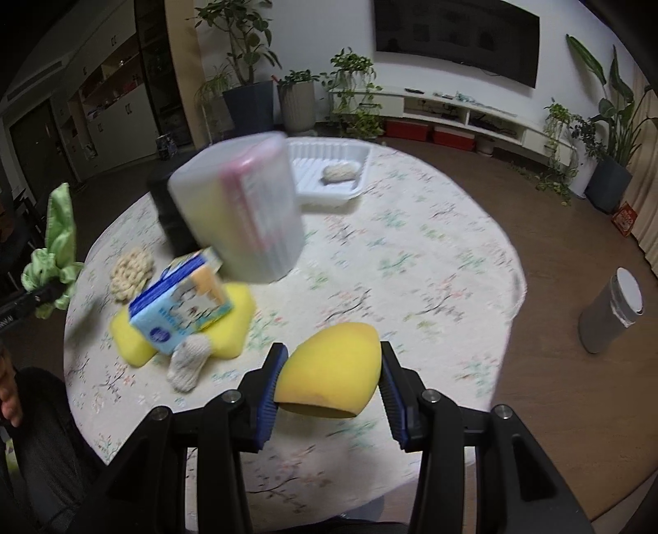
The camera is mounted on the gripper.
Q: How far is the spot at pixel (309, 304) from me, looking through this camera?
A. 0.5 ft B. 0.8 ft
A: B. 0.8 ft
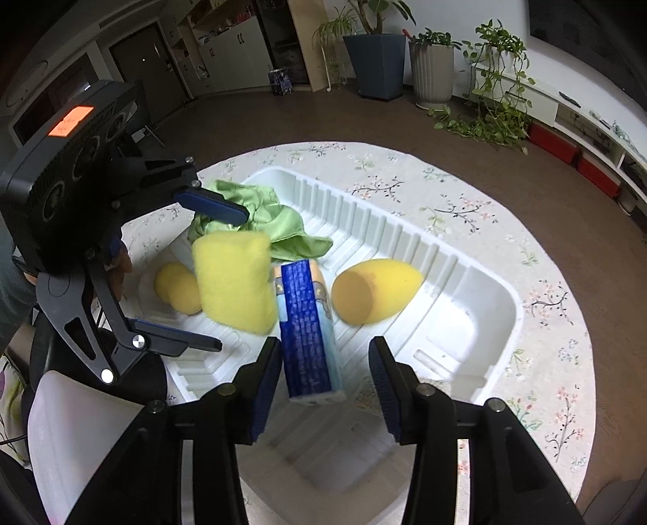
Q: How far is the spot at pixel (157, 261) from me, looking through this camera?
A. 0.7 ft B. 1.1 ft C. 0.4 ft
A: A. 0.7 ft
